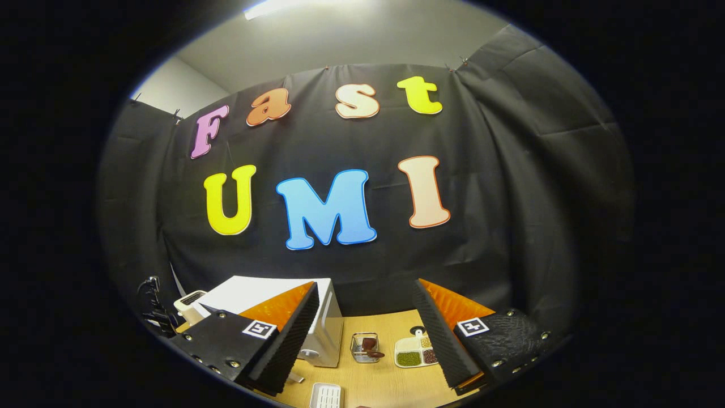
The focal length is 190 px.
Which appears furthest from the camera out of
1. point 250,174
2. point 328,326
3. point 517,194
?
point 250,174

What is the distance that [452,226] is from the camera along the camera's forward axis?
65.7 cm

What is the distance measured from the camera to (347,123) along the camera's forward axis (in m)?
0.655

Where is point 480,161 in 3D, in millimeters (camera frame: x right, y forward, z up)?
(485, 623, 220)

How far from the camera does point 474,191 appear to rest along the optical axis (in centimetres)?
64.1

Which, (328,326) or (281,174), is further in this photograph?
(281,174)

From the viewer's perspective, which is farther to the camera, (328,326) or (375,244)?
(375,244)

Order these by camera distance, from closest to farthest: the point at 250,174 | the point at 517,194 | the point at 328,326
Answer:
the point at 328,326 < the point at 517,194 < the point at 250,174

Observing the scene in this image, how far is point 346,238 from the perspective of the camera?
65.0 centimetres

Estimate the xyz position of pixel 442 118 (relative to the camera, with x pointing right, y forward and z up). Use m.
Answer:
(0.350, 0.659, 0.453)

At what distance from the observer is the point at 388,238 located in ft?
2.152

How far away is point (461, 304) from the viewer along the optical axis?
0.302 feet

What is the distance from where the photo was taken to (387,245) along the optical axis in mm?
655

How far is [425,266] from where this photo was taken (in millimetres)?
652

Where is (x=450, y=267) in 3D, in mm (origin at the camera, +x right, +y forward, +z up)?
(354, 648, -277)

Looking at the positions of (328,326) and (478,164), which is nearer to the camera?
(328,326)

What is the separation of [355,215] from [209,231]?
68.3 centimetres

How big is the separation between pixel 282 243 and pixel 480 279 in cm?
85.0

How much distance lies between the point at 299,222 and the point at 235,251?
0.346 meters

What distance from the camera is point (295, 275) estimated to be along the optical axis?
2.075 ft

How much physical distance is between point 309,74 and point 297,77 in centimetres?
6.3

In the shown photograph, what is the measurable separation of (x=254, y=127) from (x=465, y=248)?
108.5cm

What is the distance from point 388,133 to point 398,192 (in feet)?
0.897
